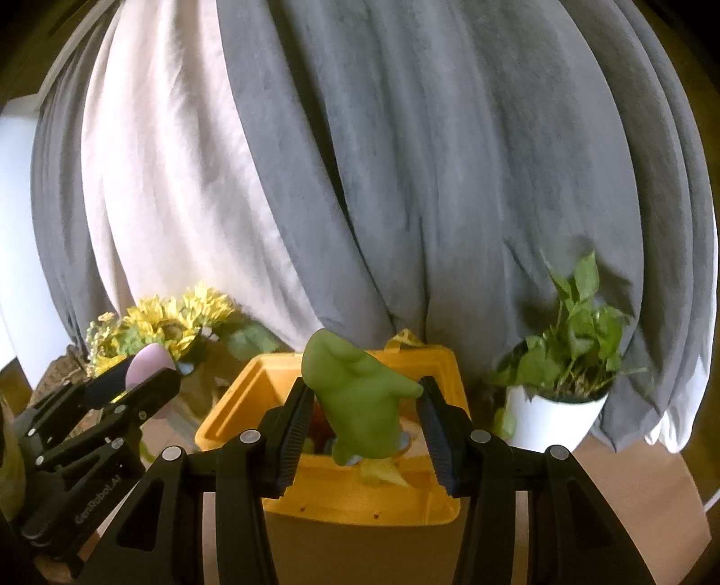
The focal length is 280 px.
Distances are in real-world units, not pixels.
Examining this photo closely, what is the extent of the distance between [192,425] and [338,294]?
12.35 inches

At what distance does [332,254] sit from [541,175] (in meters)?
0.289

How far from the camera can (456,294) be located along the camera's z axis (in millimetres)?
325

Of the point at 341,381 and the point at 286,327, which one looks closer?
the point at 341,381

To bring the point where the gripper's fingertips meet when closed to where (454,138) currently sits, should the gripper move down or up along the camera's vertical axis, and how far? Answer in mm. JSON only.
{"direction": "up", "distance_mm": 211}

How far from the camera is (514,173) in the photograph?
0.299m

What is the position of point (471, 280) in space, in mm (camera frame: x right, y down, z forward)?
(126, -34, 307)

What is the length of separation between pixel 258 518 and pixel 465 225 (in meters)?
0.300

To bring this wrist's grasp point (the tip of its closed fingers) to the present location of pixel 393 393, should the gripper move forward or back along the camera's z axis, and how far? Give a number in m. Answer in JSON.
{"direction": "back", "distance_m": 0.028}

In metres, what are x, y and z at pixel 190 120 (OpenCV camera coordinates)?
(-0.267, -0.289, 0.287)

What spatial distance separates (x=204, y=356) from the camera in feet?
1.204

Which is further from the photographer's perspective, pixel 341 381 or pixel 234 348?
pixel 234 348

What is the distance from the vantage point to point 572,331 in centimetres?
20.1

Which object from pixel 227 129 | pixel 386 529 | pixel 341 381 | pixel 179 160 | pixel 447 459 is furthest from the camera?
pixel 227 129

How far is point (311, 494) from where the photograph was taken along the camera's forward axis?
0.259 meters

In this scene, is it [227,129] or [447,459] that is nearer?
[447,459]

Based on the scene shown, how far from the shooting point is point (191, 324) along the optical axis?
325mm

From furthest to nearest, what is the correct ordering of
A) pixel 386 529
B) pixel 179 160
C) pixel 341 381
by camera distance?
pixel 179 160
pixel 386 529
pixel 341 381

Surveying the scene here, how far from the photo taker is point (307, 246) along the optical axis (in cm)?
35.9

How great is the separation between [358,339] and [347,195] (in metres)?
0.215

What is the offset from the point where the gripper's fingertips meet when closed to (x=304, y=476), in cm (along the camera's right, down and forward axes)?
(-6.0, 13.0, 10.6)

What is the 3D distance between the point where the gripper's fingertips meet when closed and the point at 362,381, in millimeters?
28

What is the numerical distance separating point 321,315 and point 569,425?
0.422m

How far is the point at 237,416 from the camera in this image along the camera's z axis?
12.08 inches

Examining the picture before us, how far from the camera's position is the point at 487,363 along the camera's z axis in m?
0.381

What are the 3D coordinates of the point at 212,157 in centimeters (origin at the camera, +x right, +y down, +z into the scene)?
(-23.5, -23.5, 33.4)

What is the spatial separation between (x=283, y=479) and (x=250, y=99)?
444mm
